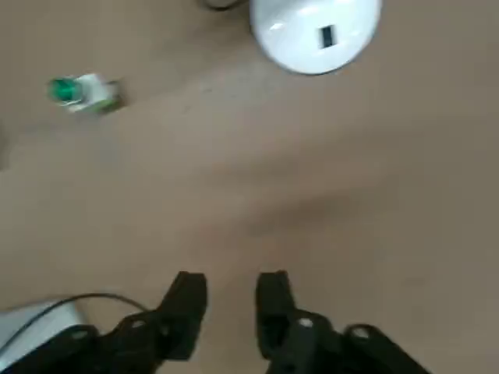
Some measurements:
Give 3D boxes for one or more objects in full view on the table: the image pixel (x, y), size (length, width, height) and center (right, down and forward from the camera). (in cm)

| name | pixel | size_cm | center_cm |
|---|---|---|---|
| small white green bottle | [87, 92] | [3.6, 3.4, 7.7] | [-17.9, -10.4, 33.6] |

